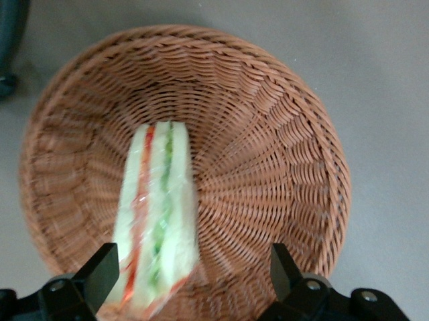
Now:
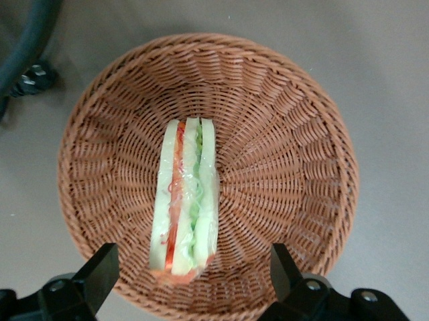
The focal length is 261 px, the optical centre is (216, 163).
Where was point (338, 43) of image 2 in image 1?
[324, 28]
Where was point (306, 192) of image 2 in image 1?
[295, 198]
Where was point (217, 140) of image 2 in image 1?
[192, 145]
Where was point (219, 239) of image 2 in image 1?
[201, 252]
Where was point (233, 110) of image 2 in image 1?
[209, 111]
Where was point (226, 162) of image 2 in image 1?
[203, 168]
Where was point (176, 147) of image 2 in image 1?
[143, 156]
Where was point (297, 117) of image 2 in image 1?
[280, 115]
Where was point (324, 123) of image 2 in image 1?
[309, 122]
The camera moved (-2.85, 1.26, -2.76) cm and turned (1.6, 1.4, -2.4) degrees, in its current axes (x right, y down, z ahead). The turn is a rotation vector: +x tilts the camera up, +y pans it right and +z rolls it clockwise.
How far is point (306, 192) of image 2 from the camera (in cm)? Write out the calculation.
In image 1: (295, 198)
Lens distortion: small
Without the rotation = (295, 198) rotated by (-1.6, -1.4, 2.4) degrees = (287, 208)
Parallax in x = 287 - 306 = -19 px
Pixels from centre = 287 - 216 = 71 px
Depth = (focal length · move right - pixels from centre · move ahead) / parallax = (261 · (-2.85) - 71 · (-2.76)) / (-19) = (-743.85 - (-195.96)) / (-19) = -547.89 / (-19) = 28.8 cm
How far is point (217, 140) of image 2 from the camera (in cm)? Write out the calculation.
In image 1: (192, 145)
Lens distortion: small
Without the rotation = (192, 145) rotated by (-1.6, -1.4, 2.4) degrees = (186, 151)
Parallax in x = 186 - 217 = -31 px
Pixels from centre = 186 - 216 = -30 px
Depth = (focal length · move right - pixels from centre · move ahead) / parallax = (261 · (-2.85) - (-30) · (-2.76)) / (-31) = (-743.85 - 82.8) / (-31) = -826.65 / (-31) = 26.7 cm
